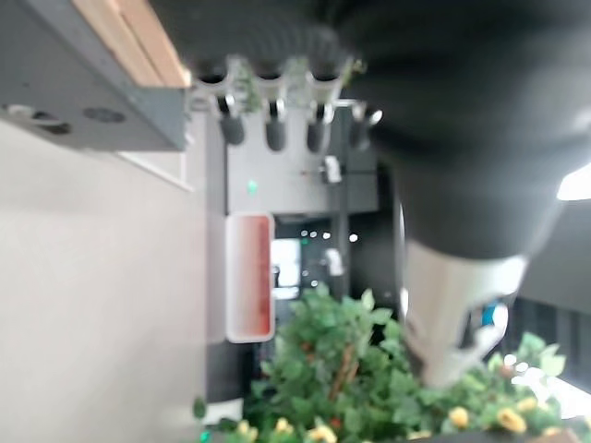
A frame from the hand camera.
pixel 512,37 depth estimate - 0.06 m
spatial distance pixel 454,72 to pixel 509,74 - 0.01 m
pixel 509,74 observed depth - 0.06 m
